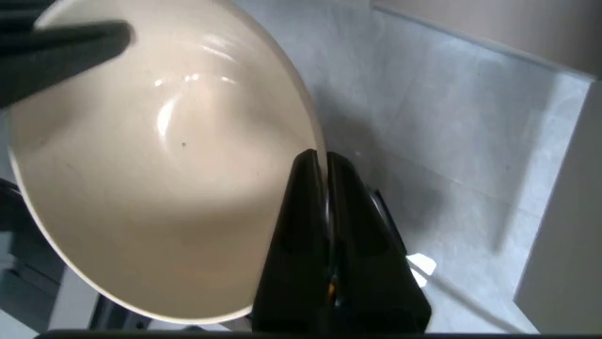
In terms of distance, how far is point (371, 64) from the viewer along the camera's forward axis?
0.685 m

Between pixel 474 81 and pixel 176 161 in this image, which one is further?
pixel 474 81

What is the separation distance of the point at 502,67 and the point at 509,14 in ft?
0.473

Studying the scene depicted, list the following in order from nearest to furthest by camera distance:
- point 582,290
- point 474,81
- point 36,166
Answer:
point 36,166, point 582,290, point 474,81

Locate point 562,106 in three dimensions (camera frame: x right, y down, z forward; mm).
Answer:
(519, -123, 606)

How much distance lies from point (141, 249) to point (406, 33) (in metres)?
0.670

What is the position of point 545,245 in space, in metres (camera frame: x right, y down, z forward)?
(0.408, 0.127, 0.511)

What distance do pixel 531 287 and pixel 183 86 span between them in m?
0.622

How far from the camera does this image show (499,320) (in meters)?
0.673

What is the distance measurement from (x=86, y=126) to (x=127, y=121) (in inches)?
0.84

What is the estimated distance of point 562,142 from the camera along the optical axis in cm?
61.0

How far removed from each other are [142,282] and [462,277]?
71.0 cm

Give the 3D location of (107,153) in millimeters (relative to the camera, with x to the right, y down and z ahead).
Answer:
(-115, -10, 184)

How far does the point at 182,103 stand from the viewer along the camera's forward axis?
0.185m

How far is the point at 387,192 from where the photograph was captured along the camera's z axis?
0.715m

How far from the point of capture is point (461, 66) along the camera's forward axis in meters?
0.643

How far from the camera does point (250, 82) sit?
0.534 feet

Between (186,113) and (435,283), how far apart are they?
0.703 m

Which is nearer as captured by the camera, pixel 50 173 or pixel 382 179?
pixel 50 173

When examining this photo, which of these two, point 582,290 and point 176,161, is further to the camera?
point 582,290

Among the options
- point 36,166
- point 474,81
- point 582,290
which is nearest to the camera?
point 36,166

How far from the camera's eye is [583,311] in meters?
0.408

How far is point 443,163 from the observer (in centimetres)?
67.2
